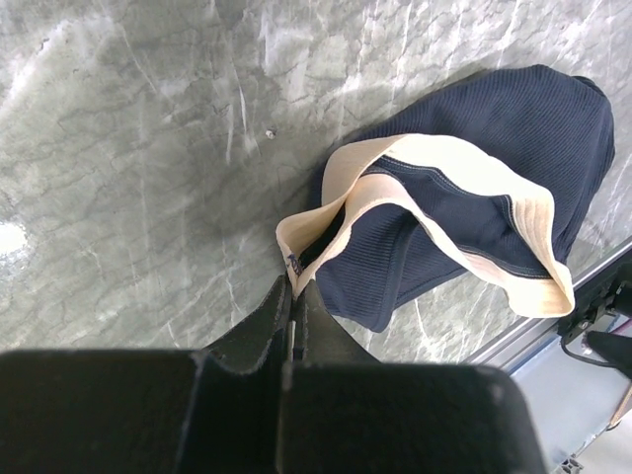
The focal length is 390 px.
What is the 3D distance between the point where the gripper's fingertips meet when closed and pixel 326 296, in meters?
0.060

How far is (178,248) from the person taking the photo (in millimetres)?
169

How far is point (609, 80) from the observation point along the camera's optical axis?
284mm

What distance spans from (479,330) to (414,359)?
0.075 meters

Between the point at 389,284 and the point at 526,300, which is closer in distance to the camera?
the point at 389,284

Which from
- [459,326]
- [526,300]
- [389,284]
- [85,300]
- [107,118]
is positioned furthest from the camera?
[459,326]

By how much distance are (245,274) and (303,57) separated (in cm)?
10.3

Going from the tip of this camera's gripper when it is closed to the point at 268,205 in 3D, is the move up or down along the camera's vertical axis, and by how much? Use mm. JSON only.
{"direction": "up", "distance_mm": 34}

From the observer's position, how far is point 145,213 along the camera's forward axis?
15.6cm

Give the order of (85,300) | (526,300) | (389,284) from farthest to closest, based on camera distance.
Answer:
1. (526,300)
2. (389,284)
3. (85,300)

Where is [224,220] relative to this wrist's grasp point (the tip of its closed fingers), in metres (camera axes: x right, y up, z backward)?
(-0.035, 0.026, -0.025)

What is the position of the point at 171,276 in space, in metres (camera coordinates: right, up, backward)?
(-0.064, -0.016, -0.172)

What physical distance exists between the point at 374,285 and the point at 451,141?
8.2 cm

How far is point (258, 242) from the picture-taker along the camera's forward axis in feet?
0.617

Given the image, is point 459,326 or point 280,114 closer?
point 280,114

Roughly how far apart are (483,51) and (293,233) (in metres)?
0.153

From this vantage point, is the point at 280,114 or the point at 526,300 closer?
the point at 280,114

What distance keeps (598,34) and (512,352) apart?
28.7 cm

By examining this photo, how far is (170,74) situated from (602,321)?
0.554 m

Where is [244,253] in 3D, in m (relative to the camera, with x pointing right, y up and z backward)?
(-0.034, -0.007, -0.187)

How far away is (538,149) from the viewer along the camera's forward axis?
0.221 meters

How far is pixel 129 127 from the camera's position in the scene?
0.141m

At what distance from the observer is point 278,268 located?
201 millimetres

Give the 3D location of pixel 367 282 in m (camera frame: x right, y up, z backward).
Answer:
(0.028, -0.023, -0.207)

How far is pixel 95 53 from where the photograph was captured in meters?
0.127

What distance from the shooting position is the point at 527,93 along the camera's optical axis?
0.686ft

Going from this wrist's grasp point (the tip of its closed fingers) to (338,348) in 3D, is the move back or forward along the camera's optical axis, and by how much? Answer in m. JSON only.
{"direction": "back", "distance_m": 0.068}
